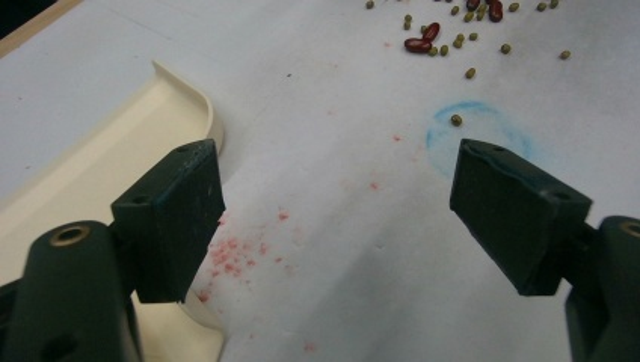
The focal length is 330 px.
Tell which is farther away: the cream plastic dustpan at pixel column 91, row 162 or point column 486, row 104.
cream plastic dustpan at pixel column 91, row 162
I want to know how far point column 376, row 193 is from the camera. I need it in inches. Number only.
6.0
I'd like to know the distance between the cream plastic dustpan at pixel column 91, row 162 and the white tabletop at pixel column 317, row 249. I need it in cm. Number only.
15.7
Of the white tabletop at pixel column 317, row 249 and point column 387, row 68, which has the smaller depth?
white tabletop at pixel column 317, row 249
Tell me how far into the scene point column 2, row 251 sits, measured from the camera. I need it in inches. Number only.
7.1
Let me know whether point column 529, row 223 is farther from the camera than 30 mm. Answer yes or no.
yes
